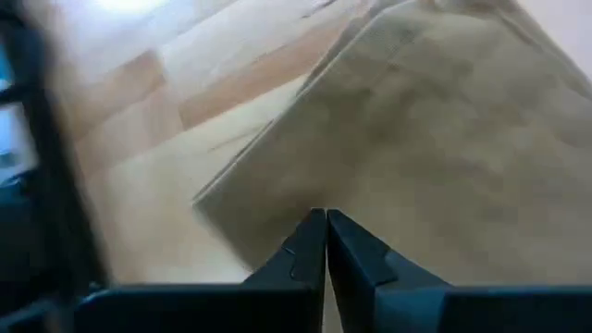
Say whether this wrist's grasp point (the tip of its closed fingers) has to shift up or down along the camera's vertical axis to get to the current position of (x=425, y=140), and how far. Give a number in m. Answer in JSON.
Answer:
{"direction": "up", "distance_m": 0.031}

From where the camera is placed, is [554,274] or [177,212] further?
[177,212]

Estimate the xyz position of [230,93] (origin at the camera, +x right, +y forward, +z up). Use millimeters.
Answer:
(-32, 141, 35)

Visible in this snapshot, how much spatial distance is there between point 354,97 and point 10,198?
6.76 inches

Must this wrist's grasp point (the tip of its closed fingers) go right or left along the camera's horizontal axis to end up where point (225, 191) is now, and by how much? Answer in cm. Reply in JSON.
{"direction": "left", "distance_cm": 4.5}

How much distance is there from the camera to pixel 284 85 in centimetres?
13.3

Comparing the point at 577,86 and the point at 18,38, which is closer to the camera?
the point at 577,86

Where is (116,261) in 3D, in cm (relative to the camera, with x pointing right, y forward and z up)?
(-10.0, 16.2, -5.0)

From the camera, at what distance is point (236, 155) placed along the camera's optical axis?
0.140 metres

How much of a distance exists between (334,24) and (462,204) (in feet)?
0.295

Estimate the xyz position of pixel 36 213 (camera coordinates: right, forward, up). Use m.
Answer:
(-0.131, 0.148, -0.022)

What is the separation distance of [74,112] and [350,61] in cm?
15.3

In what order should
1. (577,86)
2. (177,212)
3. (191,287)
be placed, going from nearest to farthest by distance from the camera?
(191,287) → (577,86) → (177,212)

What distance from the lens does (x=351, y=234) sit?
3.26 inches

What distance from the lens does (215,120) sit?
143mm

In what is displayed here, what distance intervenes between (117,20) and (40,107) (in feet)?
0.210

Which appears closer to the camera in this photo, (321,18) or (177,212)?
(321,18)

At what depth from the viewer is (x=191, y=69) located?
145 mm

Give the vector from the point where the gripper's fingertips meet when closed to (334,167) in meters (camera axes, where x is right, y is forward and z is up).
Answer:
(0.005, 0.017, 0.020)

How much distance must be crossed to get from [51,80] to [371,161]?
183mm

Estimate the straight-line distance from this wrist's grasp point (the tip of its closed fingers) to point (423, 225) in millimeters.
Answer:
40

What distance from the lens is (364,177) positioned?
12.4 cm

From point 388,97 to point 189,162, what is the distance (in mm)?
98

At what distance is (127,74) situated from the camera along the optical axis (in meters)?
0.156

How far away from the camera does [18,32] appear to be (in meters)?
0.163

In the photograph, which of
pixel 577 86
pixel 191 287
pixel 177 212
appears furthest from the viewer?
pixel 177 212

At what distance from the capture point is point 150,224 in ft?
0.510
